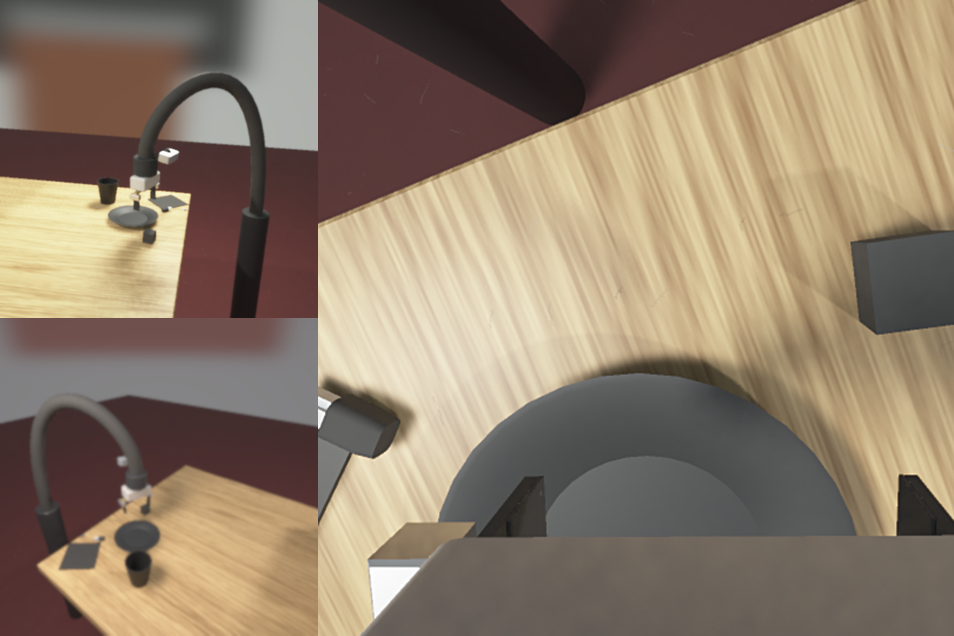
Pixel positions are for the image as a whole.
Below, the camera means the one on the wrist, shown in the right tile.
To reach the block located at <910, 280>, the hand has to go right.
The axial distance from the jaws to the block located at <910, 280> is 5 cm.
